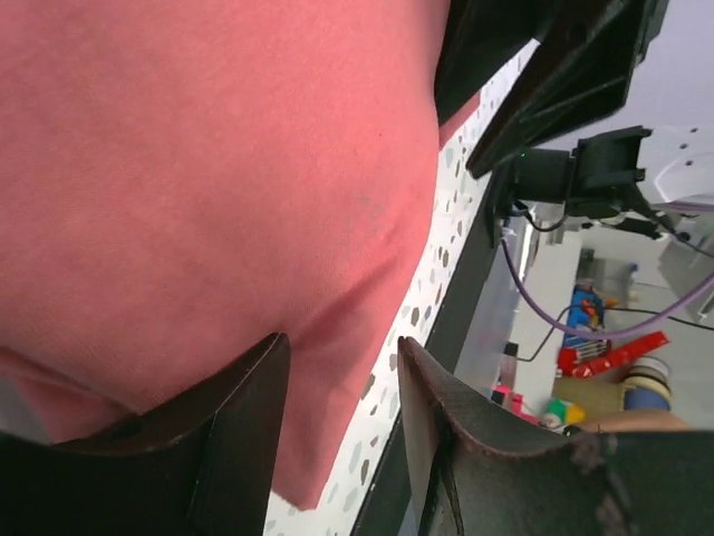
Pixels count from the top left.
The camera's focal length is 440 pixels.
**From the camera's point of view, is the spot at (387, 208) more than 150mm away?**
yes

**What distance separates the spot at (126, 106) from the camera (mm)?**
93mm

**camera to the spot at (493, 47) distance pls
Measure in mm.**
231mm

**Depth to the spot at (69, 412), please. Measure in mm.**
92mm

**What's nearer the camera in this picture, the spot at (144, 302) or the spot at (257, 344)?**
the spot at (144, 302)

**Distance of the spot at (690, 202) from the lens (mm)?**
420mm

